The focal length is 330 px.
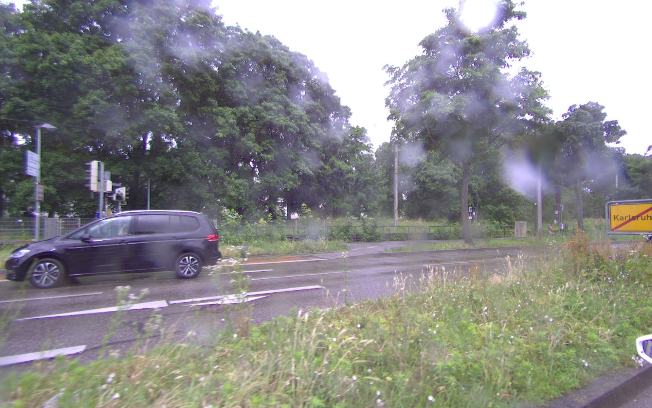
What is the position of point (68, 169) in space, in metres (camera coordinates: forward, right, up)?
(21.54, -16.76, 2.31)

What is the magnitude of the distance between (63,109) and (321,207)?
22.7 m

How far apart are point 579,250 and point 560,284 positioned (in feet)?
4.93

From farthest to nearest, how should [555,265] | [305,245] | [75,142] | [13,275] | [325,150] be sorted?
[325,150]
[75,142]
[305,245]
[13,275]
[555,265]

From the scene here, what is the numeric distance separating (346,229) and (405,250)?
501 centimetres

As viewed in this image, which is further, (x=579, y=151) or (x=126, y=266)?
(x=579, y=151)

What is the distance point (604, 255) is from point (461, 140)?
37.3 ft

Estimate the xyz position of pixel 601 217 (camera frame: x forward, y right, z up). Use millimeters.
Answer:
(7797, 6378, -240)

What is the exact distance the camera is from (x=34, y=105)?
2007cm

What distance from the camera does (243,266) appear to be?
42.2ft

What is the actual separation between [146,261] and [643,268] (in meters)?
9.90

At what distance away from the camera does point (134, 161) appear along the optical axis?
23.1 metres

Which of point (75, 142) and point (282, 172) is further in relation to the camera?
point (282, 172)

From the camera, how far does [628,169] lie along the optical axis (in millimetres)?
30811

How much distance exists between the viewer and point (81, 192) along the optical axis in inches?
870

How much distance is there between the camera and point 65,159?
825 inches

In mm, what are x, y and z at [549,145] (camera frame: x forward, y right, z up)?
(24041, 15892, 4212)

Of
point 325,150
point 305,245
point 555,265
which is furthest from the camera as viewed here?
point 325,150

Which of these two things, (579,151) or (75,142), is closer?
(75,142)

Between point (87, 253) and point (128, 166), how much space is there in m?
17.2

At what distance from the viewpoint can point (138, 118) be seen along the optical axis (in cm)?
2203

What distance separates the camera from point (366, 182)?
38422 mm

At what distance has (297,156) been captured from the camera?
102 feet
